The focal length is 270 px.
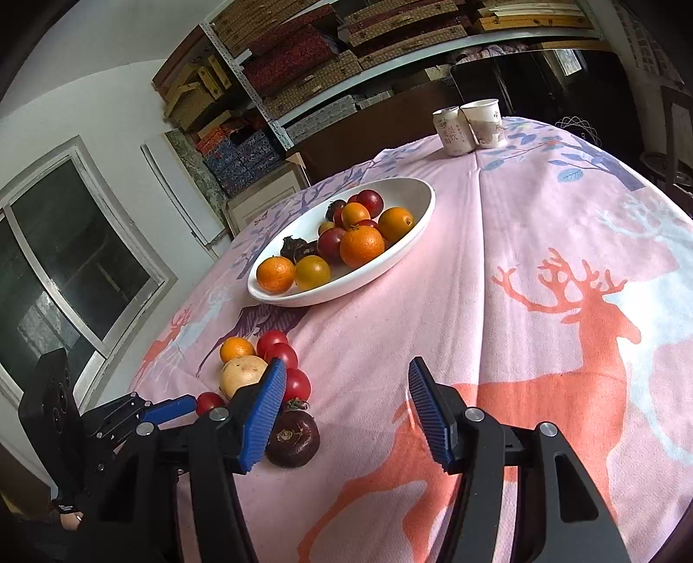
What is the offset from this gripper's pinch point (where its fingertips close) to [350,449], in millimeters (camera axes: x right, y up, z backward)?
(0, -56, -12)

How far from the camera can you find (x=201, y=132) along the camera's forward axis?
52.41 inches

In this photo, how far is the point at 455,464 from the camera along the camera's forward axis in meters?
0.062

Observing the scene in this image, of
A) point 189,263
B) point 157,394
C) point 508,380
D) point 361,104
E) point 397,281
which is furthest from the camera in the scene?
point 189,263

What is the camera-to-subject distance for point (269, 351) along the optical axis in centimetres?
21.8

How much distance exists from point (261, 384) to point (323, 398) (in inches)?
3.82

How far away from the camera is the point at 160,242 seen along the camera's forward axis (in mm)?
1222

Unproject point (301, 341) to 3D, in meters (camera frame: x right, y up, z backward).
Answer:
(-0.044, -0.044, -0.247)

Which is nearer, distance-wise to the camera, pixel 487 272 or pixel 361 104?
pixel 487 272

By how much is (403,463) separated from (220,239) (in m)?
1.768

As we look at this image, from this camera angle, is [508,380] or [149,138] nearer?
[508,380]

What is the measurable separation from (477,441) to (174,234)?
1.684 metres

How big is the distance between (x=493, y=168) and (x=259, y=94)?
130.4cm

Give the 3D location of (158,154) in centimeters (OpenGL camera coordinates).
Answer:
(-117.0, 86.4, -116.1)

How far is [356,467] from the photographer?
130 mm

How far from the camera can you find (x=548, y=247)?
6.63 inches

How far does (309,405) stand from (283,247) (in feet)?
0.784

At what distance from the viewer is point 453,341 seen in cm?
16.3

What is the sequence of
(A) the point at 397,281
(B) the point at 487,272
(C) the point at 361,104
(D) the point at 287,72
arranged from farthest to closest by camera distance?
(C) the point at 361,104 > (D) the point at 287,72 > (A) the point at 397,281 > (B) the point at 487,272

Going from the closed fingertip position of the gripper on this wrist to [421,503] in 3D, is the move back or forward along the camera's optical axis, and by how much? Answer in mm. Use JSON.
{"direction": "back", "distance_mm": 33}

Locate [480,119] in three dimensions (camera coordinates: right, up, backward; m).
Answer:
(0.224, 0.299, -0.342)

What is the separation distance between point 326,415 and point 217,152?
1.812m

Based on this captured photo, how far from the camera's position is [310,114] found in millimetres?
1182

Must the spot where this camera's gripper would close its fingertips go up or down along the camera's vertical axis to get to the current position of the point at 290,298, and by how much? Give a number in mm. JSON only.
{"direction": "up", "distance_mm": 34}

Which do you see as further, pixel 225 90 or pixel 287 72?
pixel 225 90

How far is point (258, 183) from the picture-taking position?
1369 millimetres

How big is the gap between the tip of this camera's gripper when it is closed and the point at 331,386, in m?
0.071
